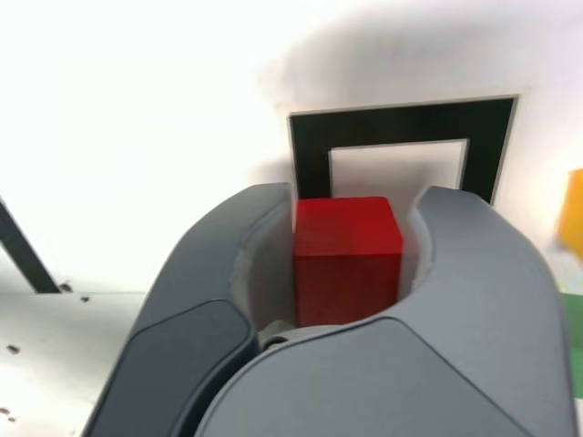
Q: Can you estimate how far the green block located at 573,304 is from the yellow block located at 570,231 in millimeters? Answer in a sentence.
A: The distance is about 51 millimeters.
